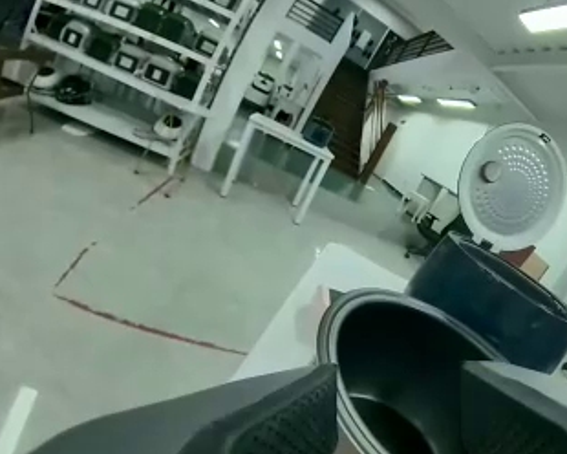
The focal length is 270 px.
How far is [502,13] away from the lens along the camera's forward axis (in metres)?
1.702

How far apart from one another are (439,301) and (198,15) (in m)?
2.997

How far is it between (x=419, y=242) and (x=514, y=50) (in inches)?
107.67

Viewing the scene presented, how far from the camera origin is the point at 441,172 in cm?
420.6

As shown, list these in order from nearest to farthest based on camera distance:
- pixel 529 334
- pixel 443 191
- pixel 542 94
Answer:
pixel 529 334
pixel 542 94
pixel 443 191

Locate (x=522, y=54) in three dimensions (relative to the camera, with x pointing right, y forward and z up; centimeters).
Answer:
(236.7, 193.0, 199.9)

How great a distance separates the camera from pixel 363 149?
5106mm

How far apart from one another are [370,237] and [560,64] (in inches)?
111.79

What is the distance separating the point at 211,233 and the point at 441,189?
137.30 inches

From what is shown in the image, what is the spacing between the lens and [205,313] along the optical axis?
1383 mm

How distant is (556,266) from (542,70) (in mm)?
2779

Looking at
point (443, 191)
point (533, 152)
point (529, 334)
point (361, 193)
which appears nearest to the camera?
point (529, 334)

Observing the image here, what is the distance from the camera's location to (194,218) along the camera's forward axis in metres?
2.129

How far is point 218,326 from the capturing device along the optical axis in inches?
52.62

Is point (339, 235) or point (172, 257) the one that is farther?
point (339, 235)

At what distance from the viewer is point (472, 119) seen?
12.607 feet

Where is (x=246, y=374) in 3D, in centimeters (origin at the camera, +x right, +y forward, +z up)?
(-5.0, 30.5, -16.1)

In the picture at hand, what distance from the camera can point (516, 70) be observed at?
2053 millimetres

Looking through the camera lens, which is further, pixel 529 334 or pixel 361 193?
pixel 361 193

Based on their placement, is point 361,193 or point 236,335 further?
point 361,193

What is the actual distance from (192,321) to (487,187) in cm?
130.2

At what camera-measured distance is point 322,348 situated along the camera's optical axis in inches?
7.14

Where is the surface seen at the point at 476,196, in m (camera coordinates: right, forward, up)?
(0.359, 0.435, 0.062)
